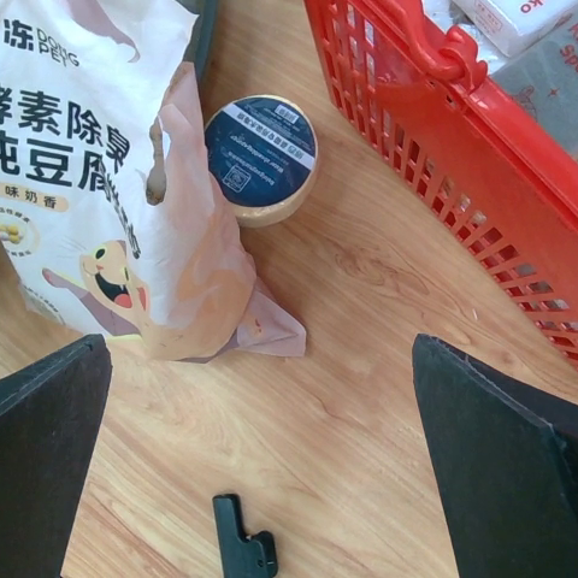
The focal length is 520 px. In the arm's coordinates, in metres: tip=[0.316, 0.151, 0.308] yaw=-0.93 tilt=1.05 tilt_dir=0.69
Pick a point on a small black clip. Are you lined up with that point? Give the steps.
Small black clip: pixel (246, 550)
Where the gripper would land if lowered straight down: (290, 366)
Gap right in the image ~ -0.036 m
Gap up in the image ~ -0.144 m
Image right, in the arm's axes = (cos(yaw), sin(yaw)) = (cos(-0.93), sin(-0.93)) = (0.598, -0.802)
Image up, in the arm's axes = (-sin(yaw), cos(yaw)) = (0.802, 0.598)
Move = gap right * image right + gap up * image up = -0.036 * (0.598, -0.802) + (-0.144) * (0.802, 0.598) = (-0.137, -0.057) m
Goal = tip + move = (0.316, 0.151) + (-0.137, -0.057) = (0.179, 0.094) m
Distance to move = sqrt((-0.137)**2 + (-0.057)**2) = 0.148 m
Lined up (within 0.02 m)? 0.148 >= 0.02, so no
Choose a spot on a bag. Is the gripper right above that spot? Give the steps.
Bag: pixel (51, 71)
Where the gripper would land if lowered straight down: (290, 366)
Gap right in the image ~ -0.115 m
Gap up in the image ~ 0.152 m
Image right, in the arm's axes = (cos(yaw), sin(yaw)) = (cos(-0.93), sin(-0.93)) = (0.598, -0.802)
Image up, in the arm's axes = (-sin(yaw), cos(yaw)) = (0.802, 0.598)
Move = gap right * image right + gap up * image up = -0.115 * (0.598, -0.802) + 0.152 * (0.802, 0.598) = (0.053, 0.183) m
Goal = tip + move = (0.316, 0.151) + (0.053, 0.183) = (0.369, 0.334) m
Distance to move = sqrt(0.053**2 + 0.183**2) = 0.191 m
Lined up (within 0.02 m)? 0.191 >= 0.02, so no
